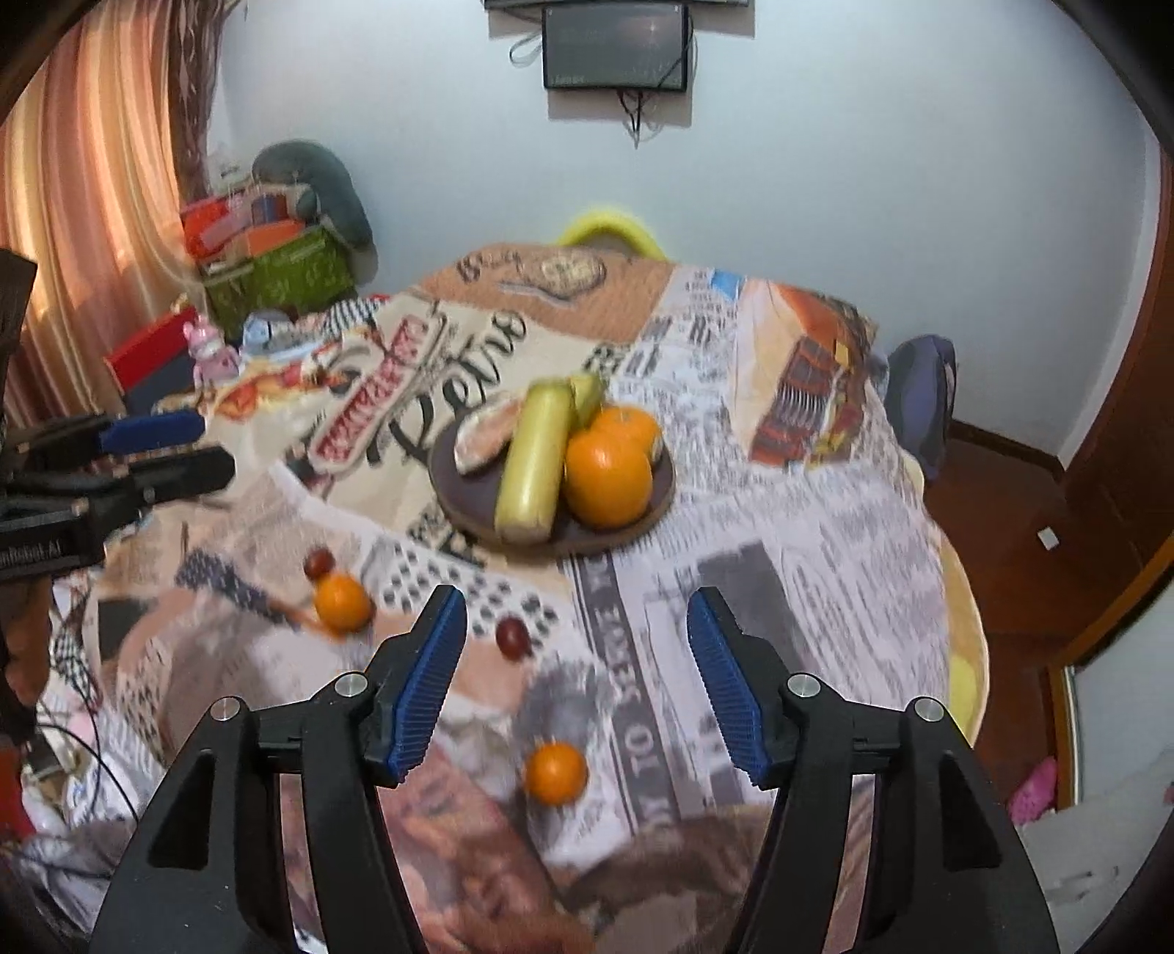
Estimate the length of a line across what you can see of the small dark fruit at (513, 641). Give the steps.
Real size ≈ 2.6 cm
Opposite edges: (505, 616), (519, 659)
Apparent size = √((519 − 505)² + (659 − 616)²) = 45 px
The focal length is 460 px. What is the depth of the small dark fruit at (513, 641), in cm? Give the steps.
Distance = focal length × real size ÷ apparent size = 460 × 2.6 ÷ 45 = 26.6 cm
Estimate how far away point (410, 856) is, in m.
0.15
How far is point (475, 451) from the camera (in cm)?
34.5
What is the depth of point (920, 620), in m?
0.26
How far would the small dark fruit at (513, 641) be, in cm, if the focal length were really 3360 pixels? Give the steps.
Distance = focal length × real size ÷ apparent size = 3360 × 2.6 ÷ 45 = 194.1 cm
